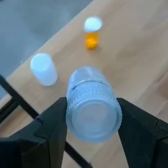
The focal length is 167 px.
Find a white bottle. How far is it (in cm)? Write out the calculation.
Location: (44, 70)
Endpoints: (34, 74), (54, 64)
Apparent size = √((54 - 34)² + (74 - 64)²) = 22 px
Physical size ≈ 3.3 cm
Distance from the camera = focal length · physical size / apparent size = 167 · 3.3 / 22 = 25.1 cm
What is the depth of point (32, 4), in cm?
163.5
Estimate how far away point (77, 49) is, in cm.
31.2
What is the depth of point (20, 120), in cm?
41.1
